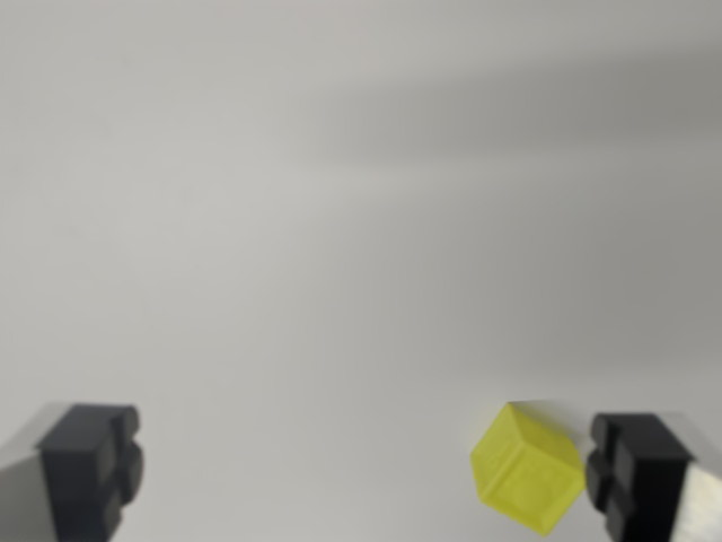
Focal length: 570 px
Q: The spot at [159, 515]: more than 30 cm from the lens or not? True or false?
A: True.
